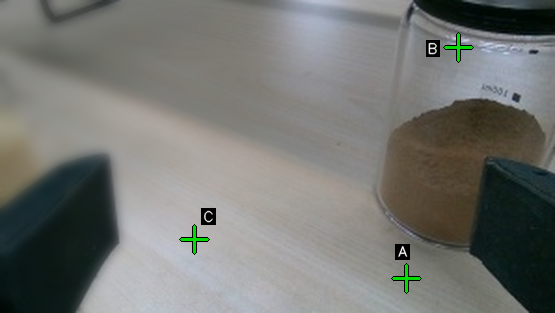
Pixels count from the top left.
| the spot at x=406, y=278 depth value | 15.5 centimetres |
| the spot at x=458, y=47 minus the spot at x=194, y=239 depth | -5.1 centimetres |
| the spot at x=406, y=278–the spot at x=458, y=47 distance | 8.5 centimetres |
